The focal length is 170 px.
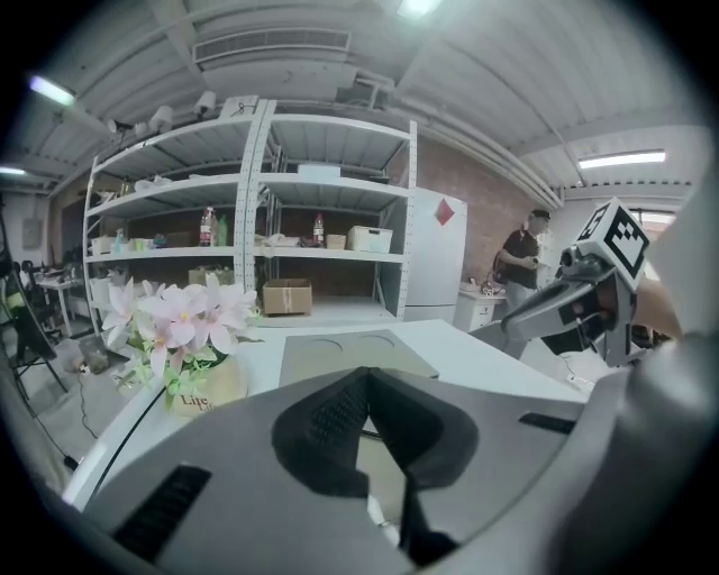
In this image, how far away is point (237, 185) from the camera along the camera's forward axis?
797 mm

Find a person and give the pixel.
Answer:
(522, 253)

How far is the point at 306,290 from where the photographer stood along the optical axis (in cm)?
96.6

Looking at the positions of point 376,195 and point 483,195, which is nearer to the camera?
point 376,195

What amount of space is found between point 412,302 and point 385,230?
0.556 metres

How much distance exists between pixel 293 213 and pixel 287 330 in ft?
4.213

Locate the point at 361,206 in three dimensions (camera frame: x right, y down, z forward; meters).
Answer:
(-0.011, -0.685, 1.360)

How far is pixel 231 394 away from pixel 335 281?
4.821 ft

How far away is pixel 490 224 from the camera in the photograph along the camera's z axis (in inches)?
77.84

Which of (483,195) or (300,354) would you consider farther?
(483,195)

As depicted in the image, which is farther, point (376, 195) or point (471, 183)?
point (471, 183)

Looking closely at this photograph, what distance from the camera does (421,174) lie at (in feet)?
5.440

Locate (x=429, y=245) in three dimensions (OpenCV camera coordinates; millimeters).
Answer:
(480, -296, 1151)

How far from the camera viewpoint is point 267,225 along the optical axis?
1.301m

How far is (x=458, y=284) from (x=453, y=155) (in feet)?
5.719

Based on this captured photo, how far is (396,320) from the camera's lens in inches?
44.14

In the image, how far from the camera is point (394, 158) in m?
1.539

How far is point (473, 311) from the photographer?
1.469 meters
